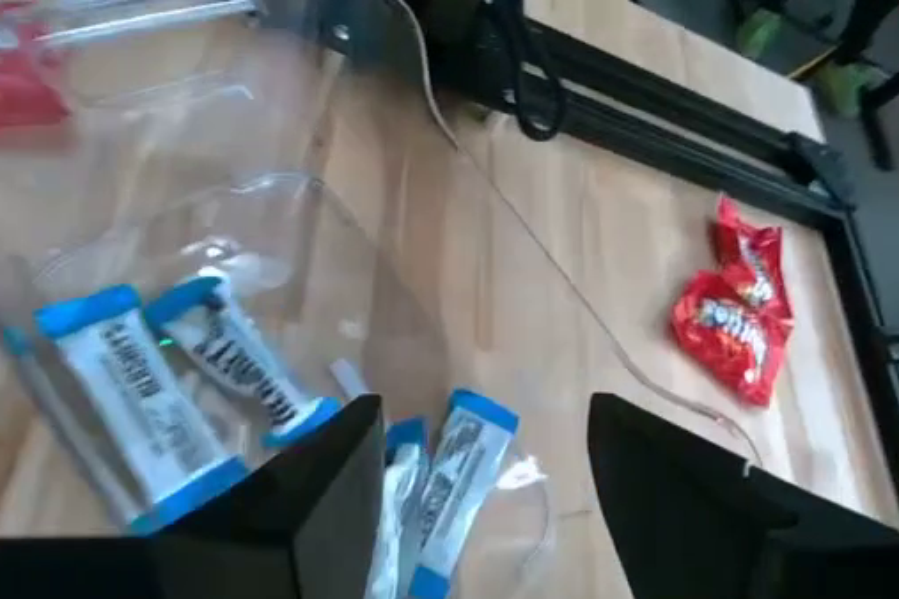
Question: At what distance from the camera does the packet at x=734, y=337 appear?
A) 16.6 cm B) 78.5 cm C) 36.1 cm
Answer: C

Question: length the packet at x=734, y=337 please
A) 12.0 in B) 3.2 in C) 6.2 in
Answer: B

